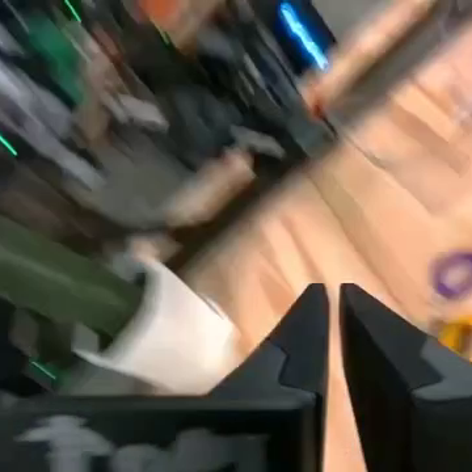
**How far must the fingertips go to be at the purple spring keychain @ 460,257 in centimeters?**
approximately 36.6 cm

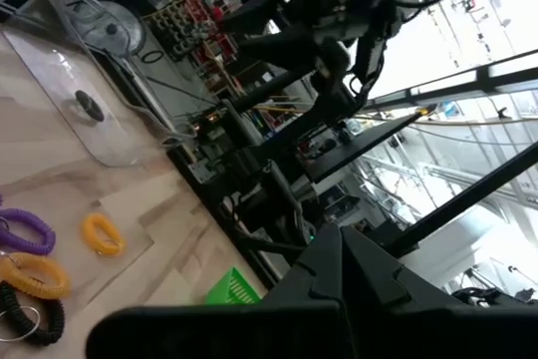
**How far must the fingertips go to be at the purple spring keychain @ 13,214 in centimeters?**
approximately 28.6 cm

